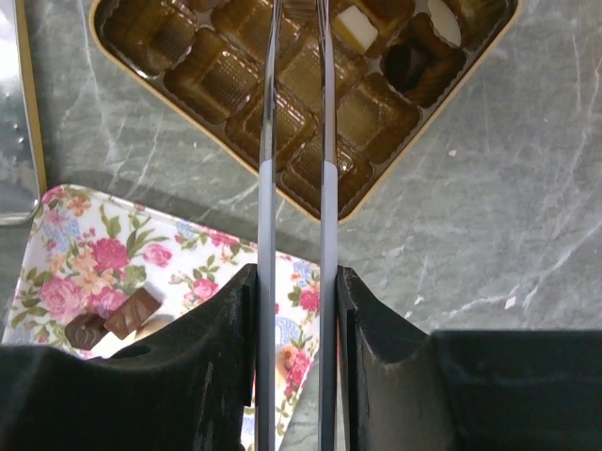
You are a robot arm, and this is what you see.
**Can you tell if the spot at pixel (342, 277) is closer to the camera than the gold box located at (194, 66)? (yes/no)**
Yes.

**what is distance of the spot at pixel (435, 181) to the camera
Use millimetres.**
Close to 303 mm.

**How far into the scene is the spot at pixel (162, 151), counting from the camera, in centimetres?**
Roughly 28.7 cm from the viewpoint.

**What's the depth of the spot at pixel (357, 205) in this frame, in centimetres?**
It's roughly 24.5 cm from the lens.

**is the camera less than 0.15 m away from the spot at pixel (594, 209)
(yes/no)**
No.

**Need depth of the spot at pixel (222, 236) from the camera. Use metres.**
It's 0.299 m away.

